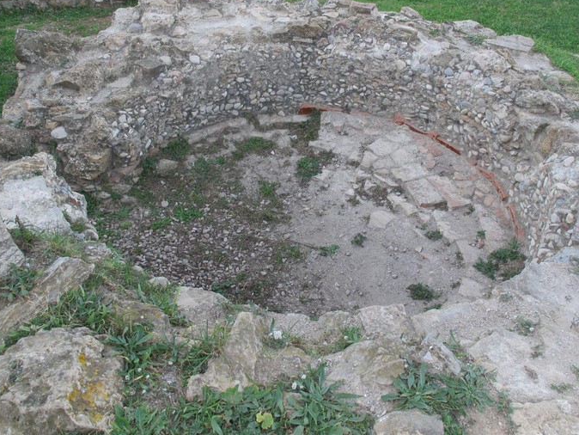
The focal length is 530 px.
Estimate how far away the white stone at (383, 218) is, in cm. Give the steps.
Edges: (369, 218), (394, 218)
Physical size ≈ 31.4 cm
Size in the image = 394 - 369 = 25 px
Distance from the camera = focal length * physical size / size in the image = 530 * 31.4 / 25 = 665.7 cm
